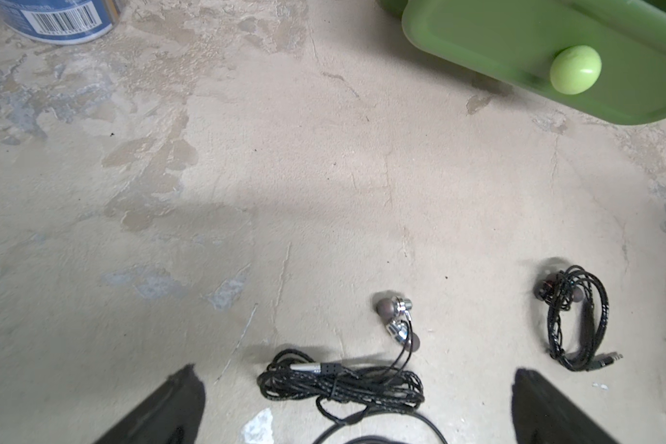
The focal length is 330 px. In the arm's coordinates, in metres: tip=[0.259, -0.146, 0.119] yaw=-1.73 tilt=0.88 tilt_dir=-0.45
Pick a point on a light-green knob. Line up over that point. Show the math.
Light-green knob: pixel (574, 69)
Where the gripper would land: (306, 361)
Error right in the image ≈ 0.116 m
Error up in the image ≈ 0.135 m
Image right, in the arm's axes = (cos(yaw), sin(yaw)) = (cos(-1.73), sin(-1.73)) = (-0.159, -0.987)
Image up, in the arm's axes = (-sin(yaw), cos(yaw)) = (0.987, -0.159)
Move = error right × image right + error up × image up = 0.116 × (-0.159, -0.987) + 0.135 × (0.987, -0.159) = (0.115, -0.136) m
New position = tip + move = (0.259, -0.146) + (0.115, -0.136) = (0.374, -0.282) m
Distance to move = √(0.115² + (-0.136)²) = 0.178 m
Lined up already (within 0.02 m)? 0.178 ≥ 0.02, so no
